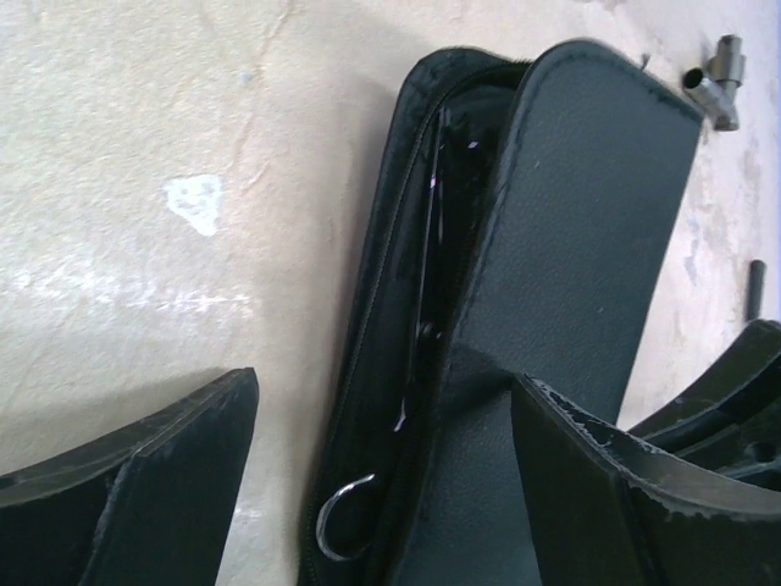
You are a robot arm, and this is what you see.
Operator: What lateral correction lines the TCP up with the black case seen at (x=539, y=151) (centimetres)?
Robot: Around 4.5 centimetres right.
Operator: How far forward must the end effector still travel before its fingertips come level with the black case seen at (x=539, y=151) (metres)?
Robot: I'd say 0.047 metres.
